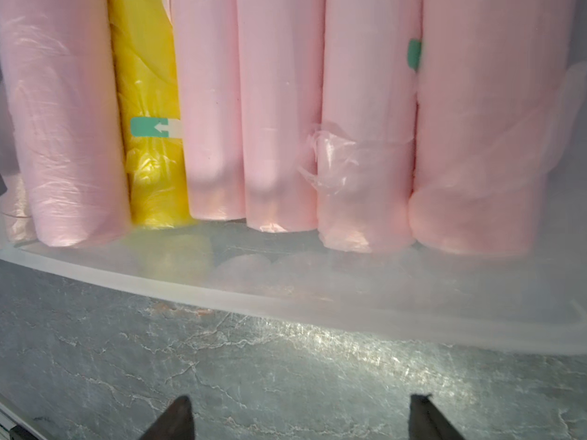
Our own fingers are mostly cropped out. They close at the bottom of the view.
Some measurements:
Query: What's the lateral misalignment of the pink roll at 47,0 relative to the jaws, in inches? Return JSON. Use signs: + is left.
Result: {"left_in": 4.5}
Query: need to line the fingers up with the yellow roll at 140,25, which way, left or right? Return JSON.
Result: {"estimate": "left"}
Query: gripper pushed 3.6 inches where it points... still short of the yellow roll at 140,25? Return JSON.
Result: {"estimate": true}
